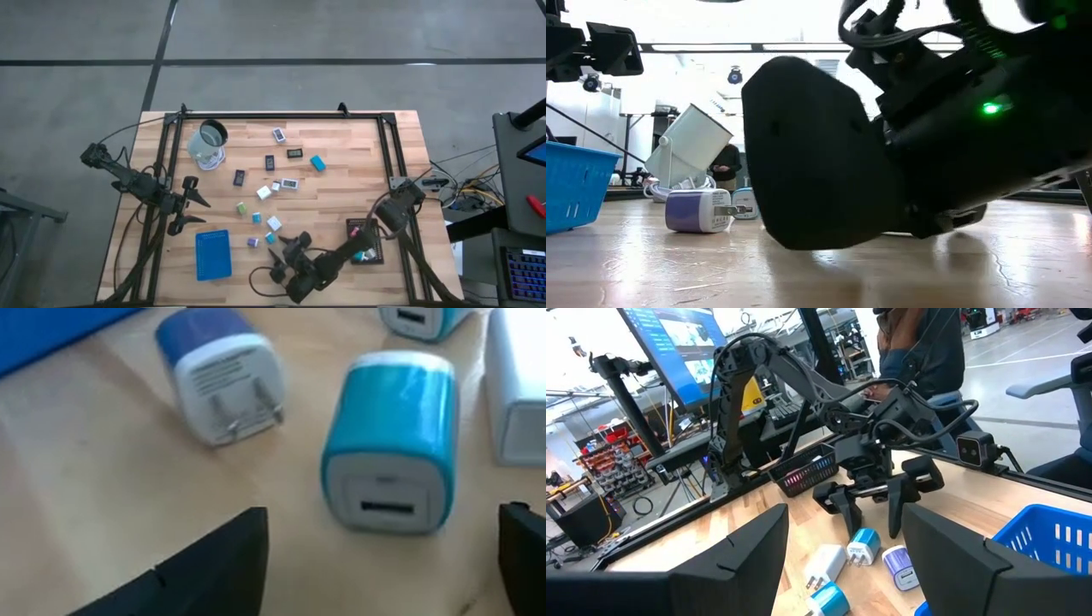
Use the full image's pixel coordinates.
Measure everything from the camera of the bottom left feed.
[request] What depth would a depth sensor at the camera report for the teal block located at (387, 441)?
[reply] Approx. 0.096 m
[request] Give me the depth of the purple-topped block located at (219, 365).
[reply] Approx. 0.132 m
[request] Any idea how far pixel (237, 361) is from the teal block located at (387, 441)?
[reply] Approx. 0.055 m
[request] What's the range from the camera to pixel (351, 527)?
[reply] Approx. 0.118 m
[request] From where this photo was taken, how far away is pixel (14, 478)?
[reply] Approx. 0.156 m
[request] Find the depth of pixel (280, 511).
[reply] Approx. 0.126 m
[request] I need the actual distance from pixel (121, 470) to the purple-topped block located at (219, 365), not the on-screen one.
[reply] Approx. 0.045 m
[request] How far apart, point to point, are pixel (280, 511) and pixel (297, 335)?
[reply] Approx. 0.088 m
